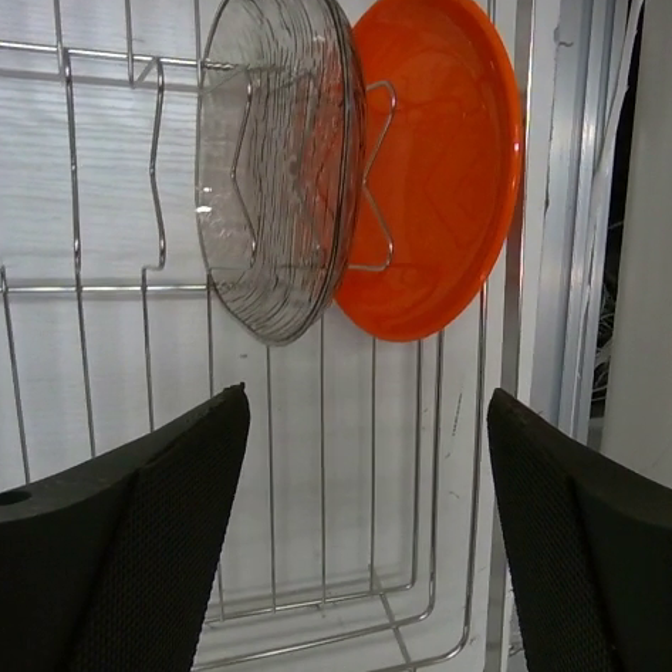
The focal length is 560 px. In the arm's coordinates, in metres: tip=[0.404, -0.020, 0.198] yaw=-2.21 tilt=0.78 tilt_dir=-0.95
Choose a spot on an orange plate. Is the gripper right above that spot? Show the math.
Orange plate: at (448, 166)
Where the gripper would land: (286, 321)
Error right in the picture ~ 0.054 m
Error up in the picture ~ 0.075 m
Picture right, in the arm's axes = (cos(yaw), sin(yaw)) = (cos(-2.21), sin(-2.21)) = (-0.597, -0.803)
Picture up, in the arm's axes = (-sin(yaw), cos(yaw)) = (0.803, -0.597)
Move = error right * picture right + error up * picture up = 0.054 * (-0.597, -0.803) + 0.075 * (0.803, -0.597) = (0.028, -0.088) m
New position = tip + move = (0.404, -0.020) + (0.028, -0.088) = (0.432, -0.108) m
Distance to move = sqrt(0.028**2 + (-0.088)**2) = 0.092 m
Lined up (within 0.02 m)? 0.092 >= 0.02, so no
